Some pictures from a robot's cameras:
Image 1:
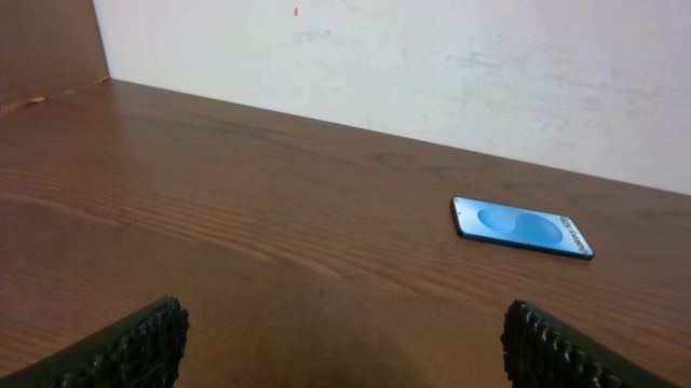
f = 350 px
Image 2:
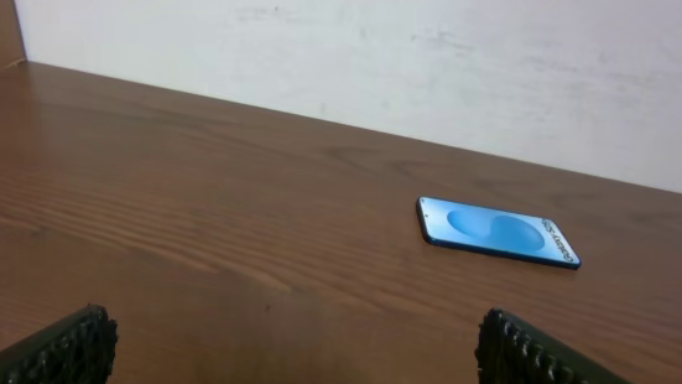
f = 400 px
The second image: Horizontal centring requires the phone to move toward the left.
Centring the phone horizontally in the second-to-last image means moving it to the left.
